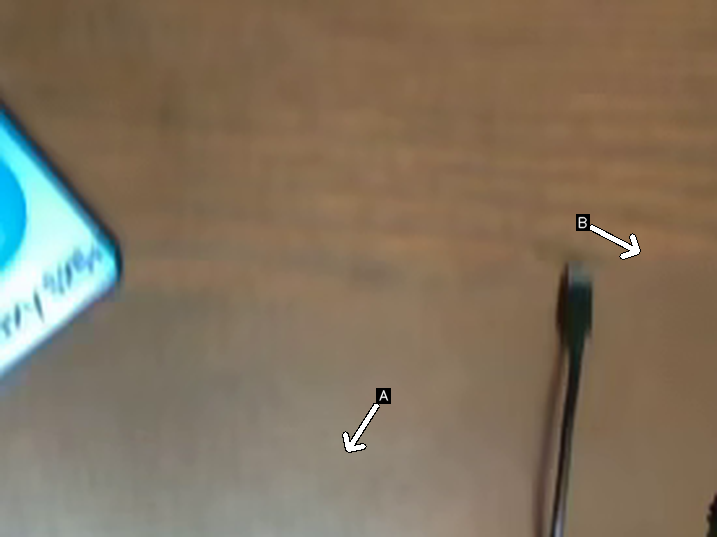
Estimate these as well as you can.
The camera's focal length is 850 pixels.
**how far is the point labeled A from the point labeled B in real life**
That's roughly 15.2 cm.

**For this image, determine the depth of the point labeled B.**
Maybe 37.2 cm.

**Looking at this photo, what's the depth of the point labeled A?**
33.7 cm or so.

